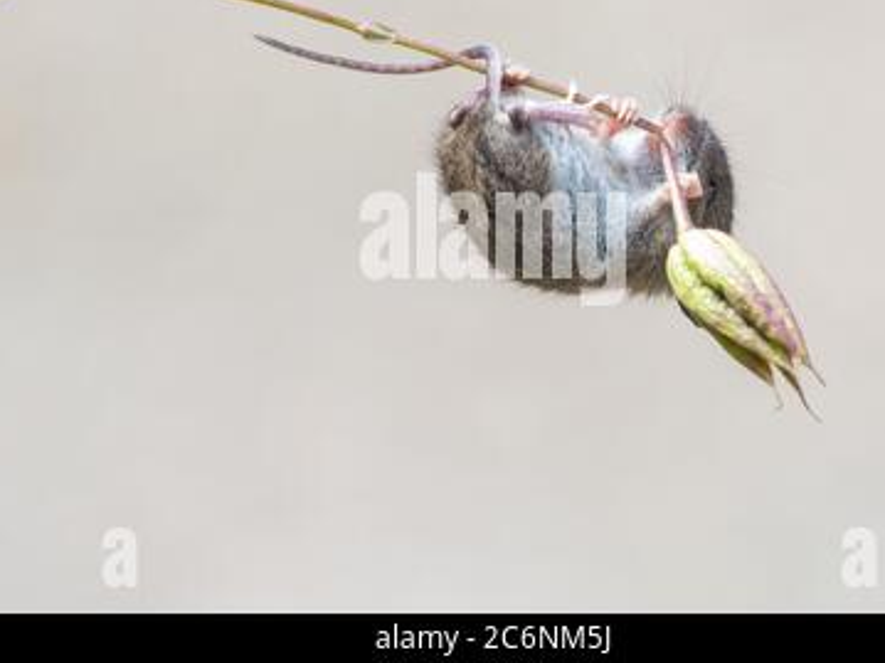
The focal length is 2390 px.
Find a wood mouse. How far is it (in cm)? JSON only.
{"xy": [565, 181], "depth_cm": 53.2}
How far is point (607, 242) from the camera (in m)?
0.532
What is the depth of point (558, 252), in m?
0.537
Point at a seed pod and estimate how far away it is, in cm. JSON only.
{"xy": [738, 304], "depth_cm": 38.8}
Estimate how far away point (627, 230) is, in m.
0.525
